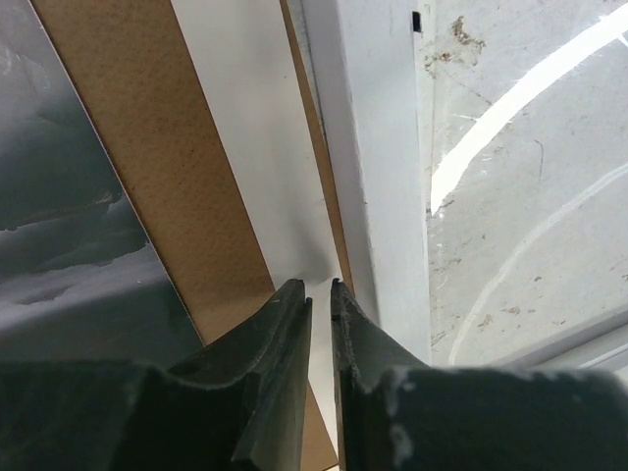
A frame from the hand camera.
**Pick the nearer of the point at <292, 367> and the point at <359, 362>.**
The point at <359, 362>.

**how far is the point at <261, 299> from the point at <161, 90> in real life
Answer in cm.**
7.8 centimeters.

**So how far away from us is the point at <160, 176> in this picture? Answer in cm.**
12.1 centimeters.

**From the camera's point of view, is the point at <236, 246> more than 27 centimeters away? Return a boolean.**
False

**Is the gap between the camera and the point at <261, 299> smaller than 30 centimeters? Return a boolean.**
True

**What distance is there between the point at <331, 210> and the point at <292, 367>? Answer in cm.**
5.8 centimeters.

